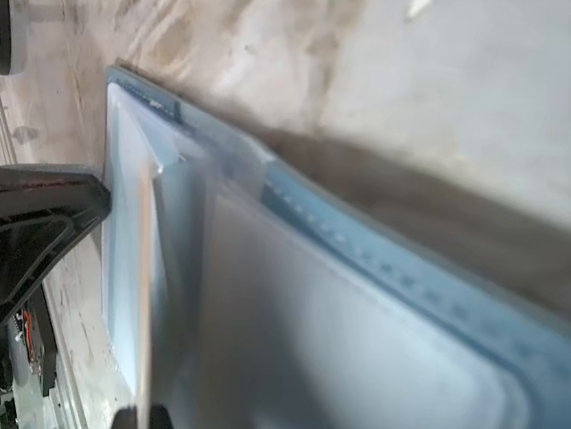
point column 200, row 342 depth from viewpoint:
107 millimetres.
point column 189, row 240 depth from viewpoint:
107 millimetres.
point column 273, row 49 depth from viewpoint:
87 millimetres.
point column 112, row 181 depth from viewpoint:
153 millimetres.
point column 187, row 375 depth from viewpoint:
114 millimetres.
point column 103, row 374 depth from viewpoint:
219 millimetres.
